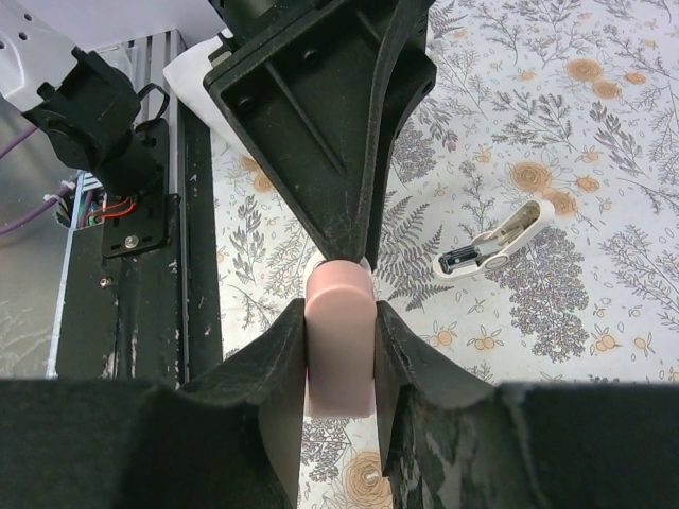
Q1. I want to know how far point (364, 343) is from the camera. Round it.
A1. 0.13 m.

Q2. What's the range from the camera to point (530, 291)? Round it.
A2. 0.37 m.

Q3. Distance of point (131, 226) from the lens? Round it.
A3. 0.45 m.

